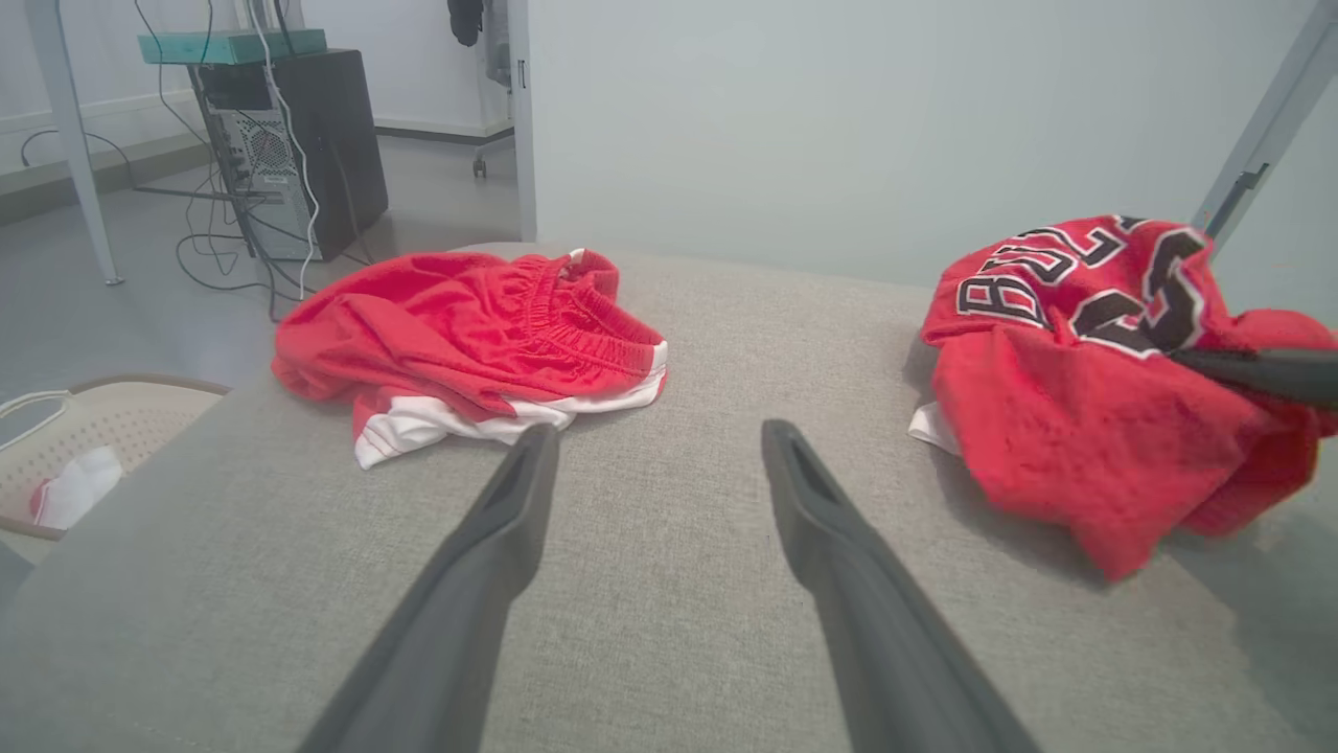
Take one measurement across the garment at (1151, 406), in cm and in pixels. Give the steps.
Real size: about 17.0 cm
Endpoints: (1074, 220), (1204, 533)
Size in the image = sqrt((1204 - 1074)^2 + (533 - 220)^2) = 339 px
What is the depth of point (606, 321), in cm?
33.6
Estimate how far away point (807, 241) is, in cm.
77.5
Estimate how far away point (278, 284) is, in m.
1.203
